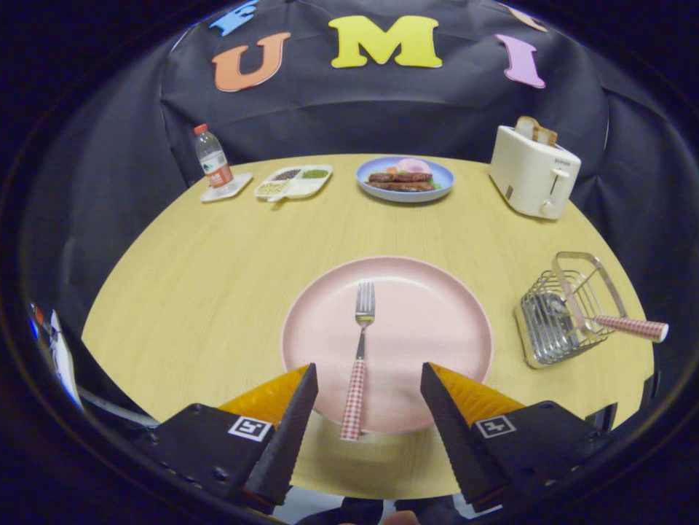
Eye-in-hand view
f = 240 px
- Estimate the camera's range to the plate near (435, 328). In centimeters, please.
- ~21.8cm.
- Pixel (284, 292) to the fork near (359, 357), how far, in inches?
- ~5.2in.
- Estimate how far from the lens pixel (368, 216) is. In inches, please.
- ~15.3in.
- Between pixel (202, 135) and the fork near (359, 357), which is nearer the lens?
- The fork near (359, 357).
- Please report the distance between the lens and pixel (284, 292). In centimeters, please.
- ~27.9cm.
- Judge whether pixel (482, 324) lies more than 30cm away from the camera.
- No.
